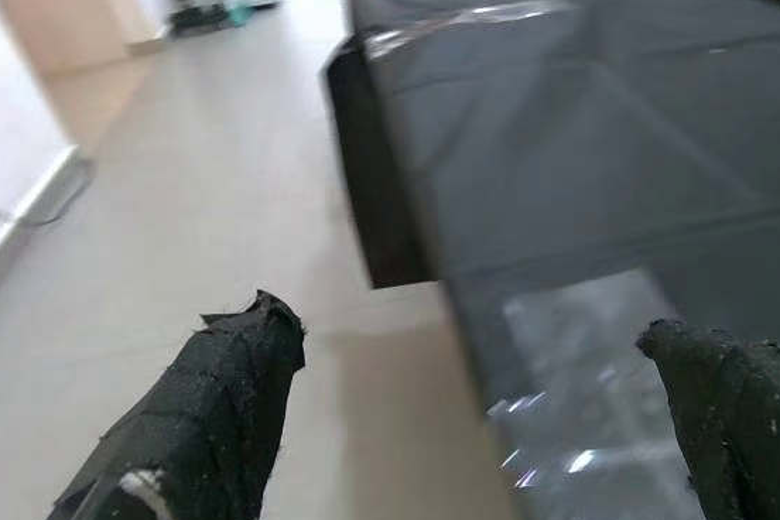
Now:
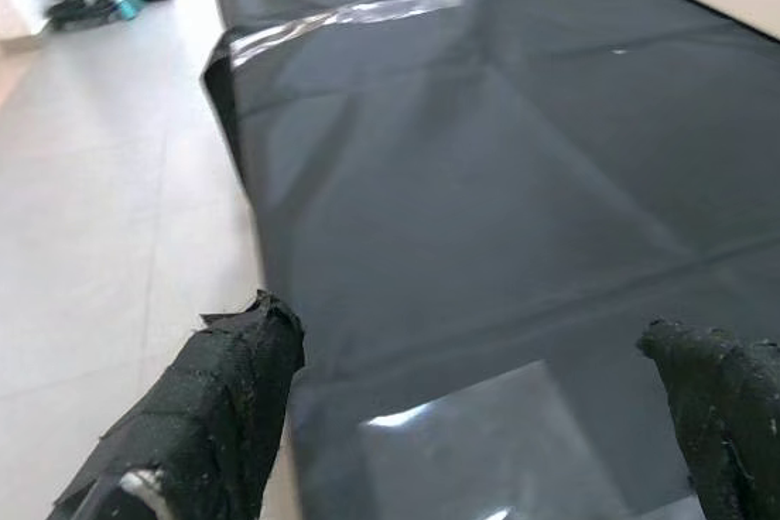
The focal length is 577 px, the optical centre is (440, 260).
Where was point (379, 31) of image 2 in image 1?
[499, 30]
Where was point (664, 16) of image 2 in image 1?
[765, 20]
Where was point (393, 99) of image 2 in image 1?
[515, 86]
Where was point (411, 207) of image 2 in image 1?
[535, 170]
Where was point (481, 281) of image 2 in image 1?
[596, 227]
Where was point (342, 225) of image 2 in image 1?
[479, 181]
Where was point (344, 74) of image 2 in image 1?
[470, 65]
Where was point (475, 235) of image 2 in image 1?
[590, 193]
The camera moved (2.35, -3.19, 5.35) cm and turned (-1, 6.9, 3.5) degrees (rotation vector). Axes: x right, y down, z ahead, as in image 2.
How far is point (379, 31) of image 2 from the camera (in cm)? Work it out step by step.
In image 1: (499, 30)
Lens distortion: small
Corrected for the turn = (499, 30) rotated by (1, -6.9, -3.5) degrees = (415, 18)
Parallax in x = 415 - 379 = 36 px
Pixels from centre = 415 - 440 = -25 px
Depth = (focal length * move right - pixels from centre * move ahead) / parallax = (577 * 2.35 - (-25) * 5.35) / 36 = (1355.95 - (-133.75)) / 36 = 1489.7 / 36 = 41.4 cm
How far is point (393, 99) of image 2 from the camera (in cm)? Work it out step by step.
In image 1: (515, 86)
Lens distortion: small
Corrected for the turn = (515, 86) rotated by (1, -6.9, -3.5) degrees = (434, 74)
Parallax in x = 434 - 393 = 41 px
Pixels from centre = 434 - 440 = -6 px
Depth = (focal length * move right - pixels from centre * move ahead) / parallax = (577 * 2.35 - (-6) * 5.35) / 41 = (1355.95 - (-32.1)) / 41 = 1388.05 / 41 = 33.9 cm
